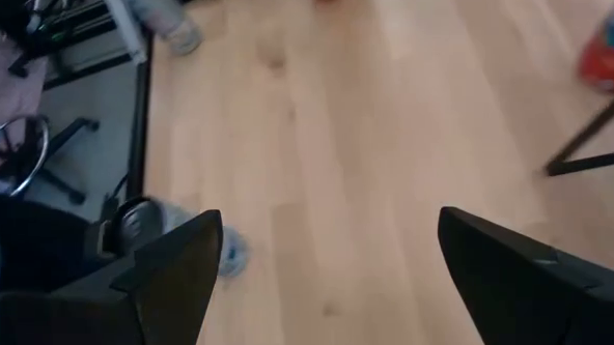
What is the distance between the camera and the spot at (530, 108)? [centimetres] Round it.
37

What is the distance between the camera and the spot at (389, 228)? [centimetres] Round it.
37

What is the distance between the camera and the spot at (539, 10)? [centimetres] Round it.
41

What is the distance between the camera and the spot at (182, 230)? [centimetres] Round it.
9

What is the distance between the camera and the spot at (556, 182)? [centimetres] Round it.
34

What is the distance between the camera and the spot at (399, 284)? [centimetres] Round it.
34

